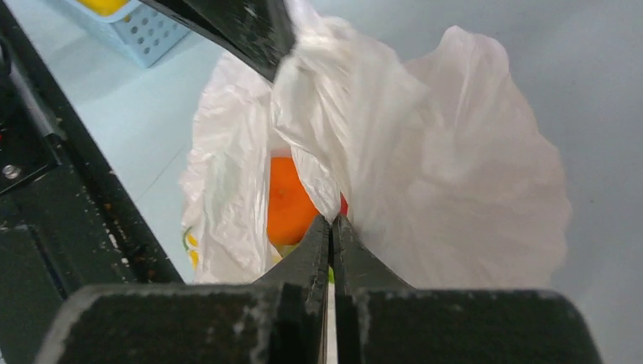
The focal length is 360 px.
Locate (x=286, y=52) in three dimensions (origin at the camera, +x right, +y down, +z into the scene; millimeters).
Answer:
(-13, -51, 141)

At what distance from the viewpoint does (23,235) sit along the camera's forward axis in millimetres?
352

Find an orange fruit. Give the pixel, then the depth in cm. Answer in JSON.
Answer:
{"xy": [289, 200], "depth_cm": 16.3}

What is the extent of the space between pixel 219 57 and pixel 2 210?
271 mm

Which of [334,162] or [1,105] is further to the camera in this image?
[1,105]

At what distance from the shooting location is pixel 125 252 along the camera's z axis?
0.349 meters

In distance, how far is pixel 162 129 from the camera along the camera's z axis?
39.9 cm

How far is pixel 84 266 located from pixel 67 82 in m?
0.225

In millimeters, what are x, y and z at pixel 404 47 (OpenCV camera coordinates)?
(101, -163, 433)

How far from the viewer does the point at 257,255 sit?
0.172 metres

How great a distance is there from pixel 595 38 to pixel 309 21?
46.9 cm

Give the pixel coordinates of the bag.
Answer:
(444, 171)

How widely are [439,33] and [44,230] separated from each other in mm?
481

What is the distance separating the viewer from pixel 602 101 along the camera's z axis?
40.0 cm

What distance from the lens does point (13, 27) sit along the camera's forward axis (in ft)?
1.517

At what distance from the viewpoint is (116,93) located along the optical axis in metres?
0.418

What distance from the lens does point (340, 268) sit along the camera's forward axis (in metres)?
0.091

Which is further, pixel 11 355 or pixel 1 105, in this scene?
pixel 1 105
